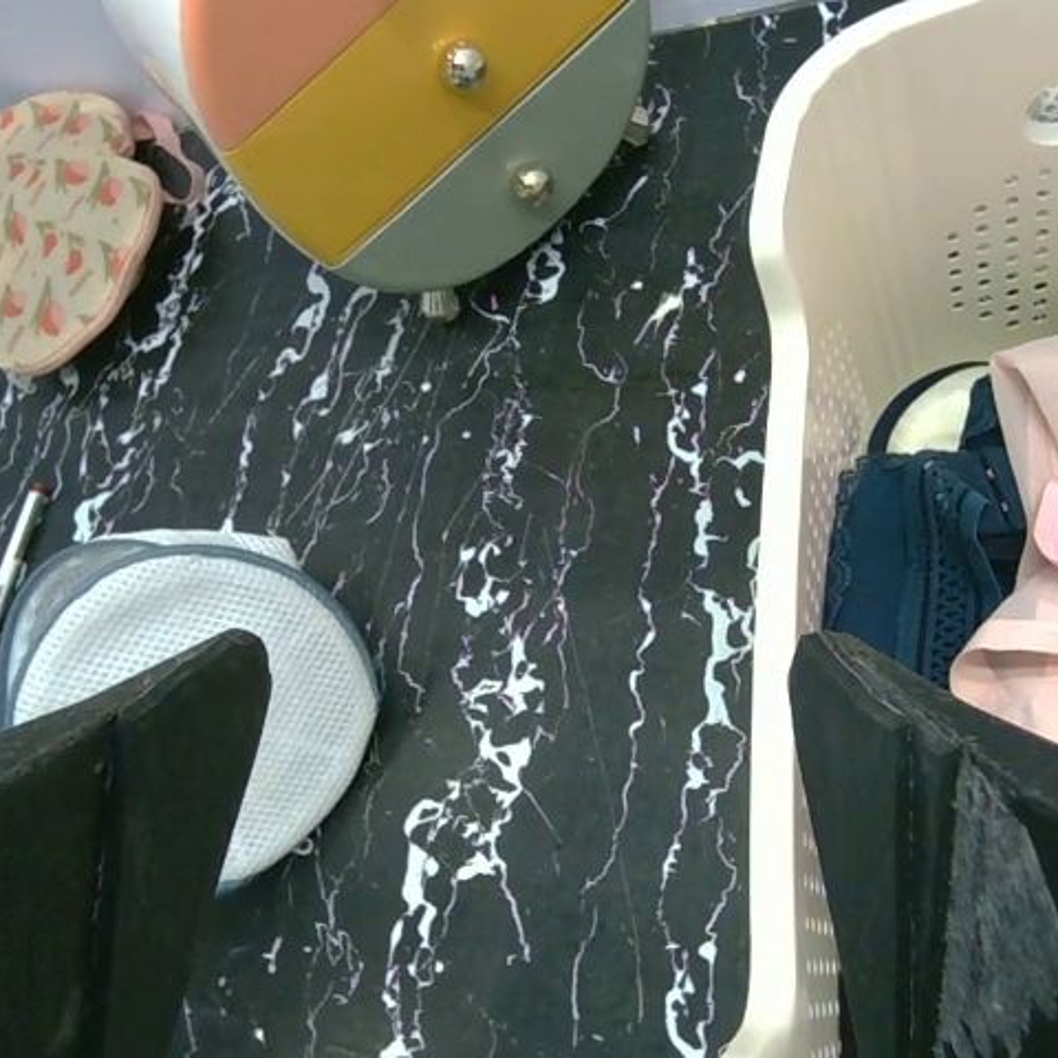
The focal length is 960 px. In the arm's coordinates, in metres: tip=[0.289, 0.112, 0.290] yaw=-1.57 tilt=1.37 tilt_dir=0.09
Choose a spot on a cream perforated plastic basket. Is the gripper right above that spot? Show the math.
Cream perforated plastic basket: at (944, 210)
Going straight down, the gripper lands at: (829, 871)
Offset right in the image: about 0.088 m
Offset up in the image: about 0.203 m
Image right, in the arm's axes = (cos(yaw), sin(yaw)) = (cos(-1.57), sin(-1.57)) = (0.001, -1.000)
Image up, in the arm's axes = (-sin(yaw), cos(yaw)) = (1.000, 0.001)
Move = offset right * image right + offset up * image up = 0.088 * (0.001, -1.000) + 0.203 * (1.000, 0.001) = (0.203, -0.088) m
New position = tip + move = (0.289, 0.112) + (0.203, -0.088) = (0.492, 0.024) m
Length of the move = sqrt(0.203^2 + (-0.088)^2) = 0.221 m
Lined up (within 0.02 m)? 0.221 >= 0.02, so no
